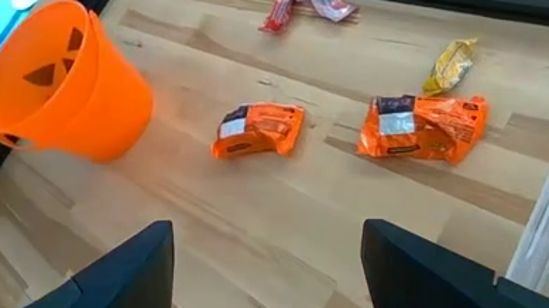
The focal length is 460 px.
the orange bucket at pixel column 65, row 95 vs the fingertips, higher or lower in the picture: higher
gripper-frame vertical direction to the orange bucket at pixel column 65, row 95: down
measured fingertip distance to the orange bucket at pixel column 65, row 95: 33.6 centimeters
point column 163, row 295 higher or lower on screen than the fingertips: lower
